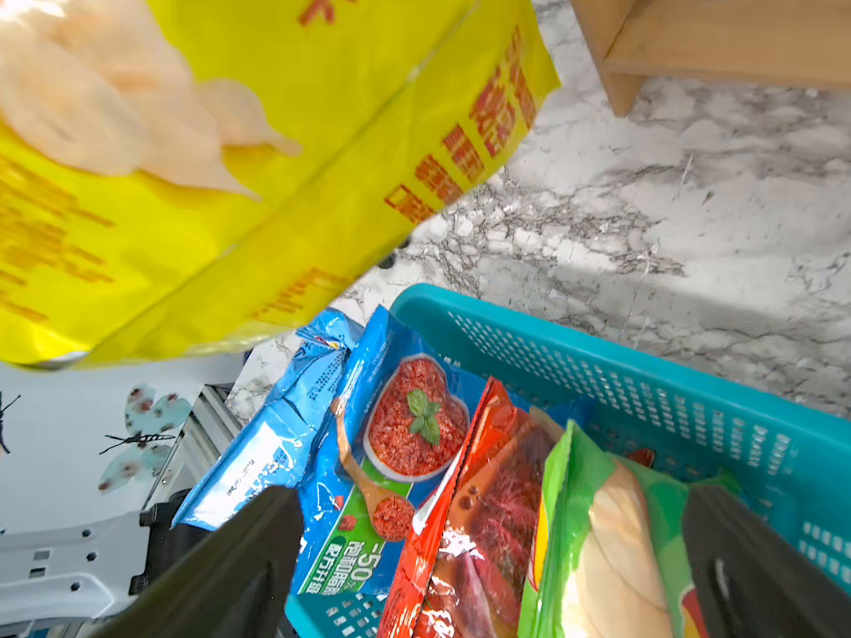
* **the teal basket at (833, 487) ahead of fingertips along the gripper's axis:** 9.3cm
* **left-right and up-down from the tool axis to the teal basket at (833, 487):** 18.9cm to the right and 10.8cm down
